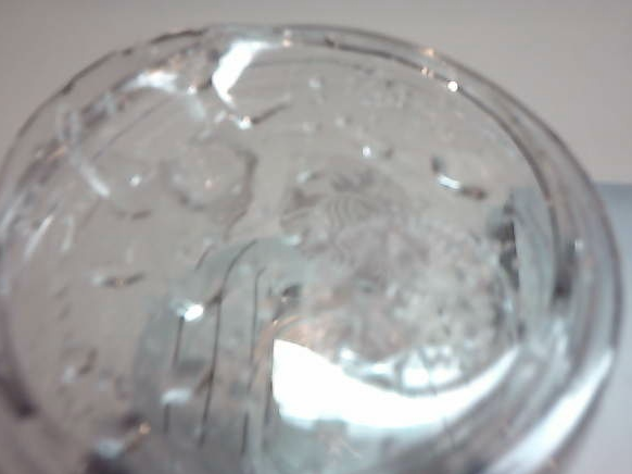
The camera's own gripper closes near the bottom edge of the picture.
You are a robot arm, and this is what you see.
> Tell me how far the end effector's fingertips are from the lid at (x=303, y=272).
103 millimetres
